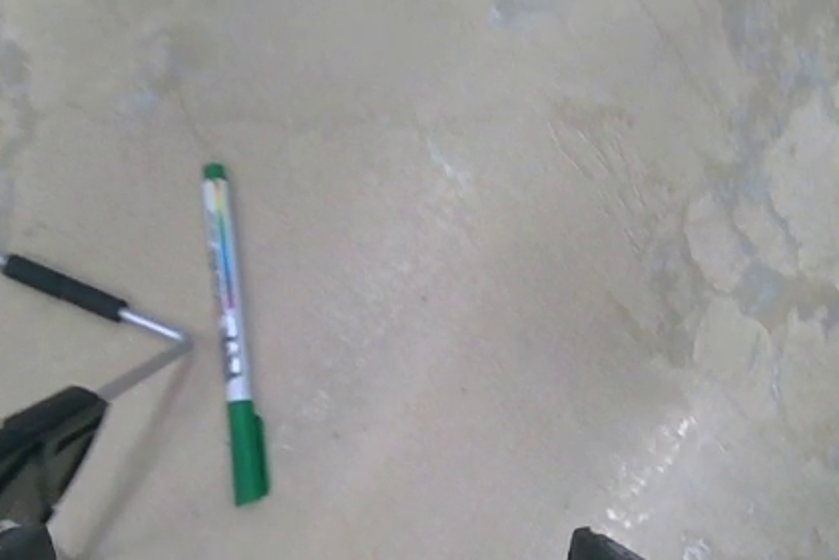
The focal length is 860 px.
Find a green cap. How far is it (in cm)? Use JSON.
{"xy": [252, 481], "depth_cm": 34.5}
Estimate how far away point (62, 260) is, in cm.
35.6
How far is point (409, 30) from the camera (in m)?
0.38
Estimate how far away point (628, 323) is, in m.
0.36
